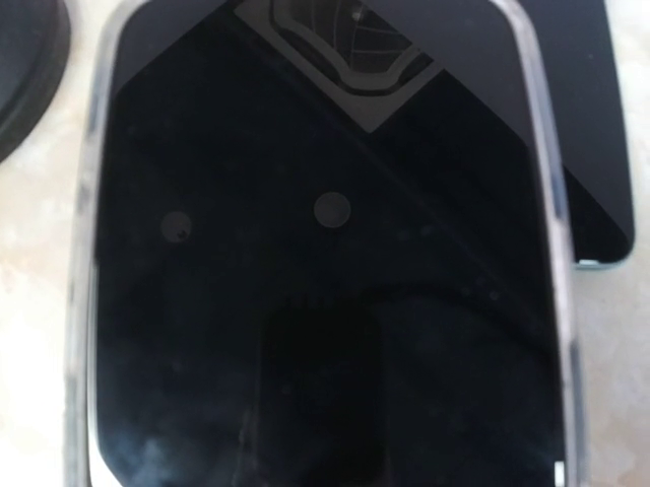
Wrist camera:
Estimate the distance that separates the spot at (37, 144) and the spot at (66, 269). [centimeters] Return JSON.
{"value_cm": 5.0}

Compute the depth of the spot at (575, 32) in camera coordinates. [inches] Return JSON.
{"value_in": 6.6}

